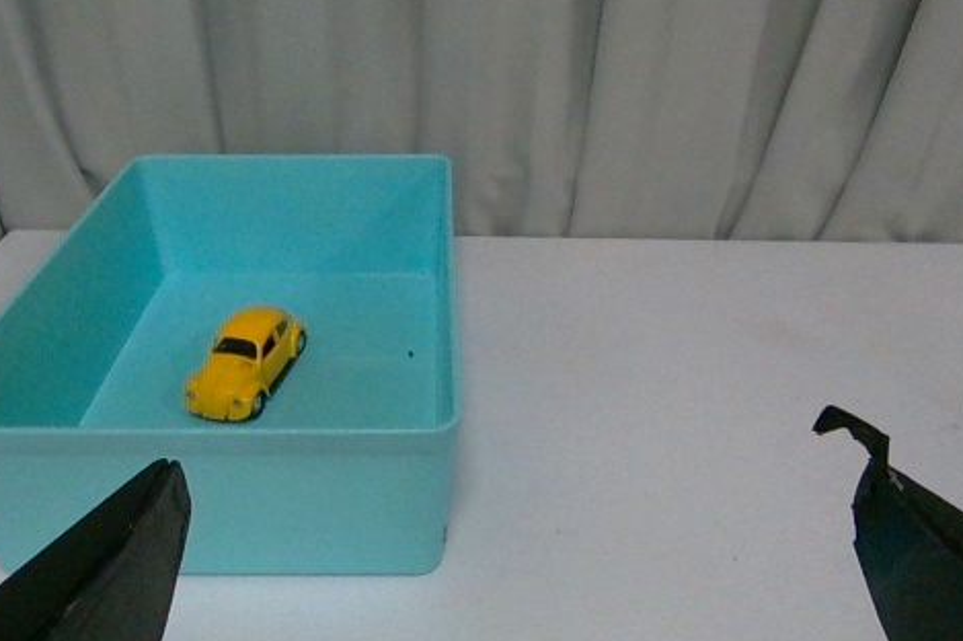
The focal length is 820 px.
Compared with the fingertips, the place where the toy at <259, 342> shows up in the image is higher.
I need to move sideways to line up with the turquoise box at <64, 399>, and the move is 22 cm to the left.
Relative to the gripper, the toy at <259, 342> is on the left.
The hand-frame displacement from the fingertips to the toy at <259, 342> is 11 cm to the left, 20 cm down and 33 cm forward.
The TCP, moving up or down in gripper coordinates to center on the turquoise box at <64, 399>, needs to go 22 cm down.
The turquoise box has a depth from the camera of 48 cm.
